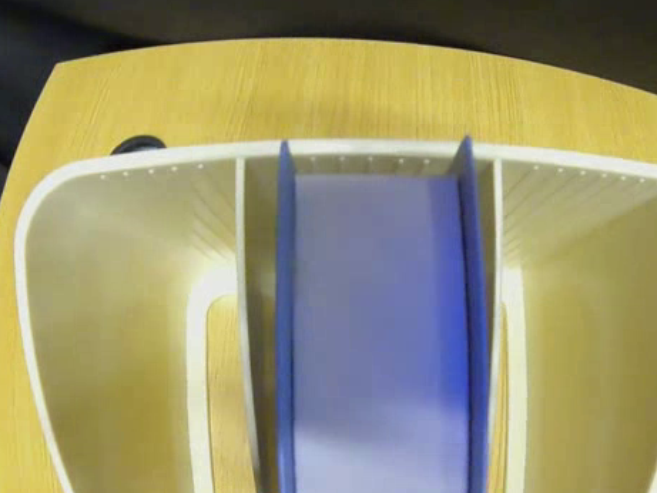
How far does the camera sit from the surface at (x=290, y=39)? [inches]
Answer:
15.1
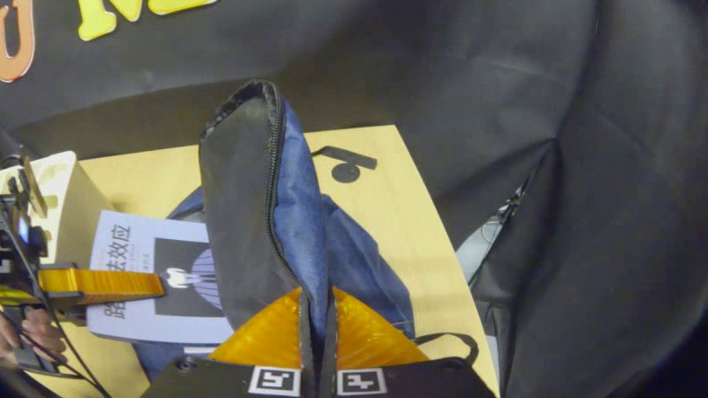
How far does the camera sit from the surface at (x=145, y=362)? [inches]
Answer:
11.7
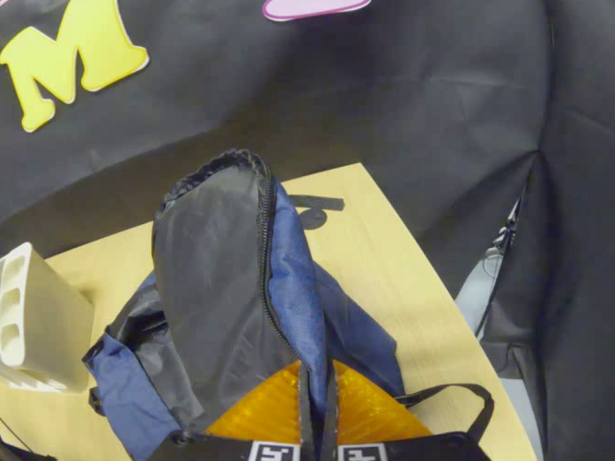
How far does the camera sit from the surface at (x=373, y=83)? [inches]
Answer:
18.9
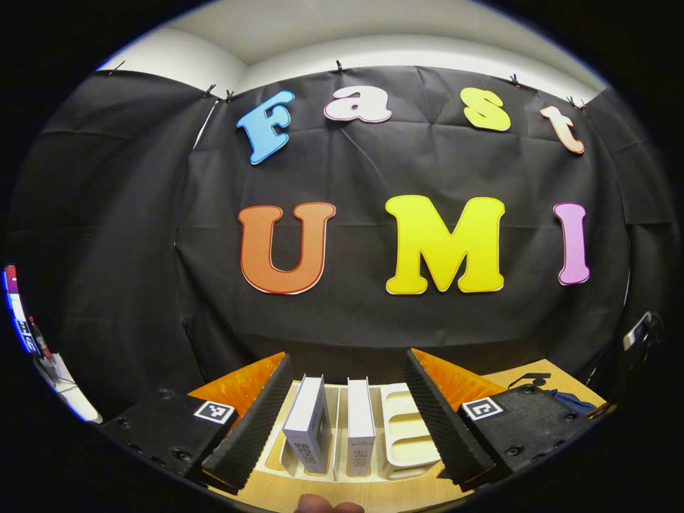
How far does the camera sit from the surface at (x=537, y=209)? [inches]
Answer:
17.6
